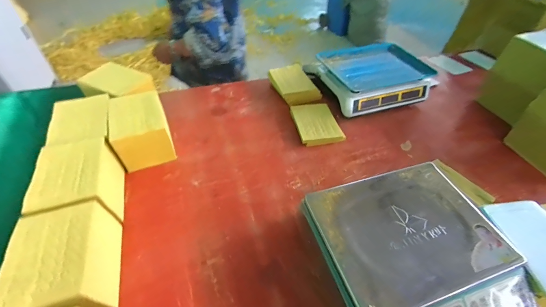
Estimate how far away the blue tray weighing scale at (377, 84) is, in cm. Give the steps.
Opposite edges: (302, 67), (436, 74)
Physical size: about 44.7 cm
Apparent size = sqrt((436 - 302)^2 + (74 - 67)^2) = 134 px
Focal length: about 270 px
Distance = focal length * physical size / apparent size = 270 * 44.7 / 134 = 90.1 cm
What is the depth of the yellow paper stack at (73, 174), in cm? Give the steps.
Opposite edges: (24, 198), (124, 197)
Physical size: about 20.9 cm
Apparent size = sqrt((124 - 24)^2 + (198 - 197)^2) = 100 px
Distance = focal length * physical size / apparent size = 270 * 20.9 / 100 = 56.4 cm
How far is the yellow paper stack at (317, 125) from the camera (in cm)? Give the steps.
Opposite edges: (289, 107), (345, 138)
Physical size: about 18.9 cm
Apparent size = sqrt((345 - 289)^2 + (138 - 107)^2) = 64 px
Distance = focal length * physical size / apparent size = 270 * 18.9 / 64 = 79.7 cm
